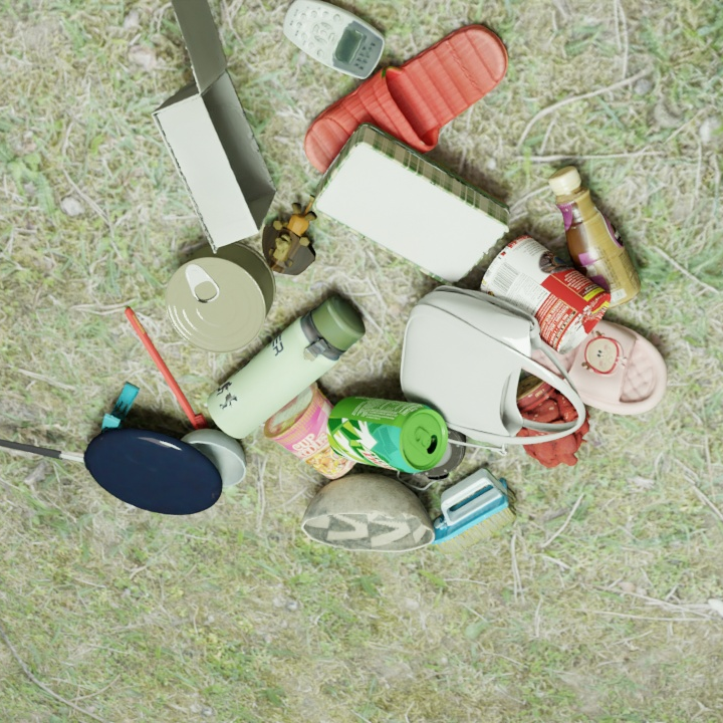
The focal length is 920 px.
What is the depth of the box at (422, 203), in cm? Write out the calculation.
Opposite edges: (333, 162), (488, 252)
Physical span parallel to the image plane ≈ 20.4 cm
Span in the image = √((488 - 333)² + (252 - 162)²) = 179 px
Depth = focal length · physical span / span in the image = 920 · 20.4 / 179 = 104.8 cm
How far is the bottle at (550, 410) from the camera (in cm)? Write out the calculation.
Opposite edges: (547, 383), (547, 467)
Physical span parallel to the image plane ≈ 10.4 cm
Span in the image = 467 - 383 = 84 px
Depth = focal length · physical span / span in the image = 920 · 10.4 / 84 = 113.9 cm
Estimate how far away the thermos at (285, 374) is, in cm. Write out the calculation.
Opposite edges: (217, 427), (356, 306)
Physical span parallel to the image plane ≈ 23.7 cm
Span in the image = √((356 - 217)² + (427 - 306)²) = 184 px
Depth = focal length · physical span / span in the image = 920 · 23.7 / 184 = 118.5 cm
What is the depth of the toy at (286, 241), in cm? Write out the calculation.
Opposite edges: (293, 202), (293, 275)
Physical span parallel to the image plane ≈ 8.9 cm
Span in the image = 275 - 202 = 73 px
Depth = focal length · physical span / span in the image = 920 · 8.9 / 73 = 112.2 cm
